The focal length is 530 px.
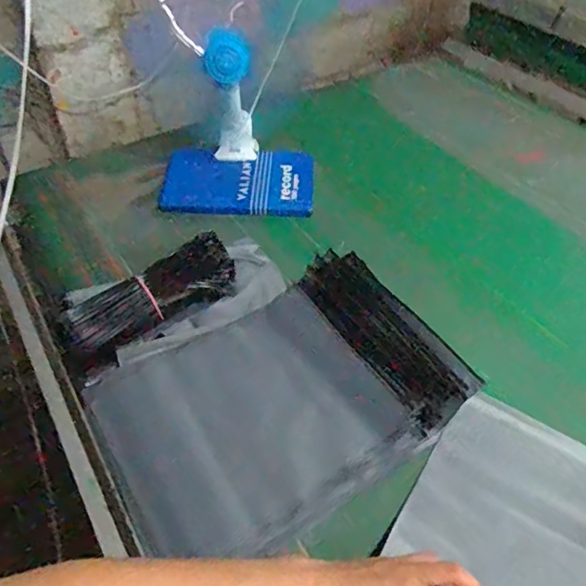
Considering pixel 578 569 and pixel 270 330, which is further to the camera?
pixel 270 330

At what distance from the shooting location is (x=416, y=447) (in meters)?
0.66

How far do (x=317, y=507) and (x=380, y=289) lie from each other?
33.6 centimetres

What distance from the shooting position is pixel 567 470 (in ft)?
2.18

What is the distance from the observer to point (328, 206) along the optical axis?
1050 millimetres

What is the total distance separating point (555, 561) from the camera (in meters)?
0.61

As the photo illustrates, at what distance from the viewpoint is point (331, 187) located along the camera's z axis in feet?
3.42

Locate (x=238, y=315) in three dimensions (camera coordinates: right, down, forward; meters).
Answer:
(-0.084, 0.035, 0.812)

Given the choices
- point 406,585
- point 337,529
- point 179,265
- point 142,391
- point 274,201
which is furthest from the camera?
point 274,201

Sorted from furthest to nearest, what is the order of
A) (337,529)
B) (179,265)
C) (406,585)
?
1. (179,265)
2. (337,529)
3. (406,585)

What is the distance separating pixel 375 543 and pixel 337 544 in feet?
0.14

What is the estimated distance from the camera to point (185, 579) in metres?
0.41

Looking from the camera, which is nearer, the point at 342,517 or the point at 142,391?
the point at 342,517

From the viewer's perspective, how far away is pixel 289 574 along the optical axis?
450mm

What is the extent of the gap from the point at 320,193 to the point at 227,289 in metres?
0.33

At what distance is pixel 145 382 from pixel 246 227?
0.38 metres

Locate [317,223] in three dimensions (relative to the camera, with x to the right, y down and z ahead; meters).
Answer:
(0.047, -0.136, 1.033)

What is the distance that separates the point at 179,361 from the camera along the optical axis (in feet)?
2.51

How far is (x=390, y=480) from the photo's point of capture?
631 mm

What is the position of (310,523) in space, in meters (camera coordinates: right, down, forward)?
(0.019, 0.256, 0.590)

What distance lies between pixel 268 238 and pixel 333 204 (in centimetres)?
15.0

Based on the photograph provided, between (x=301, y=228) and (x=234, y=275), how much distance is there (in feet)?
0.80
